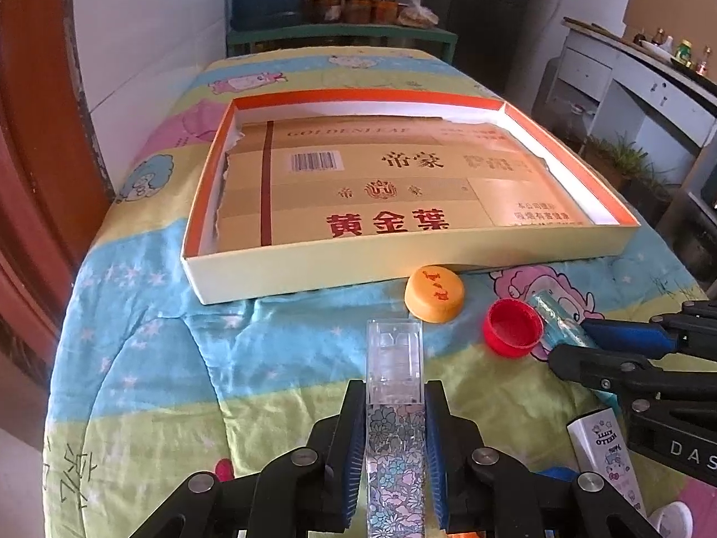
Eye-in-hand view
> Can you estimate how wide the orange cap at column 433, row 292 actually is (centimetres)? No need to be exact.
3 cm
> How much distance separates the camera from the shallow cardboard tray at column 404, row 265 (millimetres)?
173 mm
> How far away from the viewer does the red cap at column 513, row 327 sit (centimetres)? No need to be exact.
16 cm
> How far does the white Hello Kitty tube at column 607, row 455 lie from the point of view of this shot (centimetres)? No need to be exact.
12 cm
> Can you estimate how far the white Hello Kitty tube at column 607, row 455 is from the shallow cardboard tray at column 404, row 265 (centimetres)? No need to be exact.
14 cm
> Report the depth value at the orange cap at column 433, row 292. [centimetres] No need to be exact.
17 cm
